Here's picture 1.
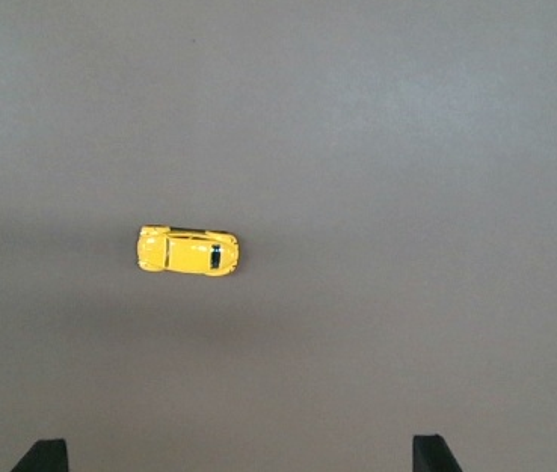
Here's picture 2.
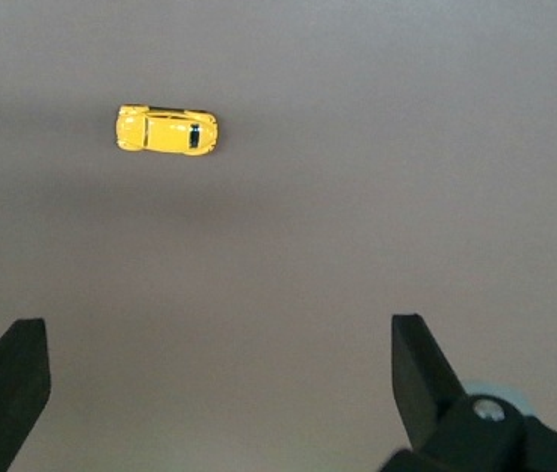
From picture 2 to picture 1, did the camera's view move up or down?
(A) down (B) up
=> B
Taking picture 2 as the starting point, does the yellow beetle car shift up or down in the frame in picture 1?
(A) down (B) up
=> A
